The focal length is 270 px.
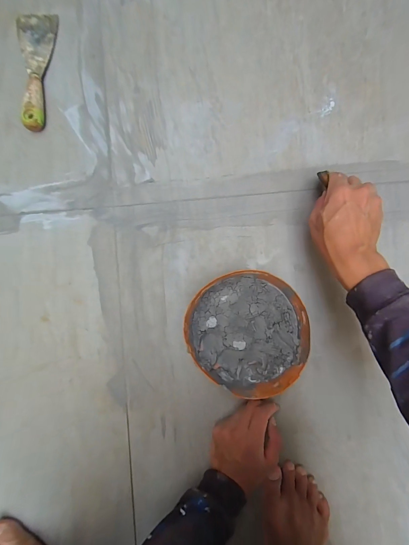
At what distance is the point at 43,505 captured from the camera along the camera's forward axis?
433 mm

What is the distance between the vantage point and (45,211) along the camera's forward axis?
44.4 cm

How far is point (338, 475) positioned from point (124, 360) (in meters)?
0.385

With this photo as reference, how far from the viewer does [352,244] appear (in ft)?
1.057

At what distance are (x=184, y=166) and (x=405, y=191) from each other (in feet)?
1.195

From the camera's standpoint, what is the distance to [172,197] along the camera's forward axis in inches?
17.31

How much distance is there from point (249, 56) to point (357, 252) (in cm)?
37.8

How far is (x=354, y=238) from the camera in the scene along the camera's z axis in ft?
1.060

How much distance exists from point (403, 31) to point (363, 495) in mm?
757

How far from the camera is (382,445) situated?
0.415 m

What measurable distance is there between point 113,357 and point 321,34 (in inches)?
25.17

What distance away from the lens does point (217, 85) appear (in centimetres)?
44.7

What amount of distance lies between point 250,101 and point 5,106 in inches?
16.15

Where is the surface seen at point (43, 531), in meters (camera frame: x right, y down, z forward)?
(-0.258, 0.415, 0.427)

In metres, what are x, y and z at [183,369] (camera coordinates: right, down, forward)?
(-0.033, 0.156, 0.429)

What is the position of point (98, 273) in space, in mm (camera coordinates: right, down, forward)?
(-175, 2, 438)

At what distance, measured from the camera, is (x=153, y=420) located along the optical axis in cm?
42.6

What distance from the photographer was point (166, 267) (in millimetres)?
436
